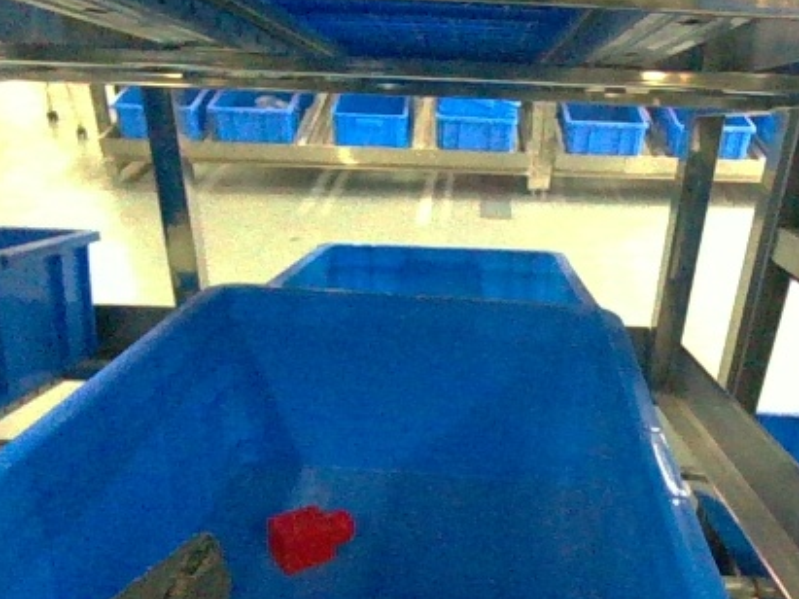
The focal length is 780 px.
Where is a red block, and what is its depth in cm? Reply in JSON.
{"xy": [310, 537], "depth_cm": 56.2}
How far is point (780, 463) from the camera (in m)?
0.736
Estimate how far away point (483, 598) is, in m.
0.553
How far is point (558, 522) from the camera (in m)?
0.632
